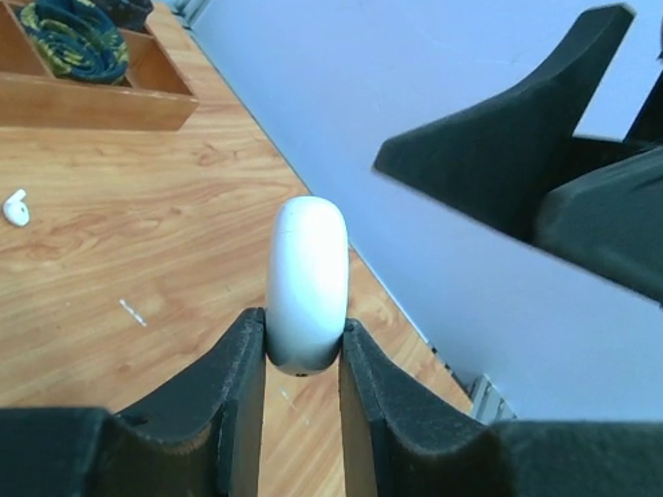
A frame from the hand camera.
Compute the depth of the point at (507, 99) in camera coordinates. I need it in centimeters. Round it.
It's 20 cm away.

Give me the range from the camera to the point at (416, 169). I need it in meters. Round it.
Roughly 0.20 m.

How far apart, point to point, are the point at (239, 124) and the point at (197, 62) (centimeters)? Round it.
Estimated: 11 cm.

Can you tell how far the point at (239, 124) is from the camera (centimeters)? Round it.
69 cm or so.

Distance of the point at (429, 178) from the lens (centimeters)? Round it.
20 cm from the camera.

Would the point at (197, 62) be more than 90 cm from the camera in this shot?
No.

